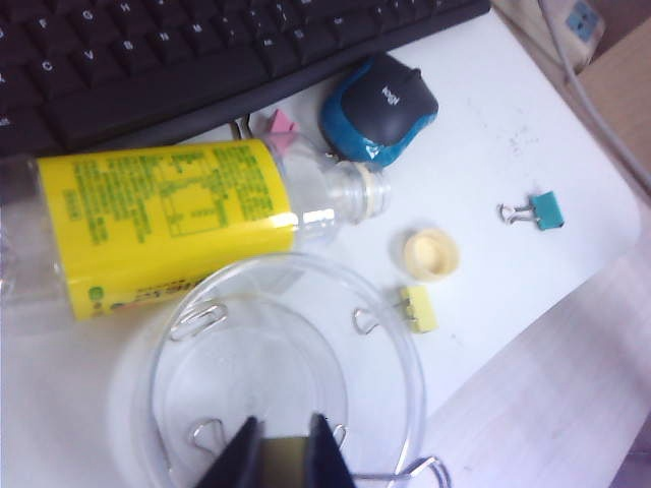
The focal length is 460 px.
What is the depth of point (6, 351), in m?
0.179
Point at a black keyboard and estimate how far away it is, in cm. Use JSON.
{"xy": [100, 73], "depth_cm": 20.9}
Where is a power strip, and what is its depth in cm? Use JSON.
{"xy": [582, 25], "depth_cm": 52.3}
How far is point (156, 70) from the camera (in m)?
0.222
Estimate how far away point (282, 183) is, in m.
0.187
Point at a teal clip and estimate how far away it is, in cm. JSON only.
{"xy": [543, 210], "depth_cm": 33.5}
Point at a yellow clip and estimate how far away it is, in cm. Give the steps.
Pixel: (417, 305)
Edges: (411, 287), (426, 332)
Span in the image = sqrt((426 - 411)^2 + (332 - 287)^2) = 47 px
Actual span: about 2.6 cm
Depth = focal length * actual span / span in the image = 460 * 2.6 / 47 = 25.4 cm
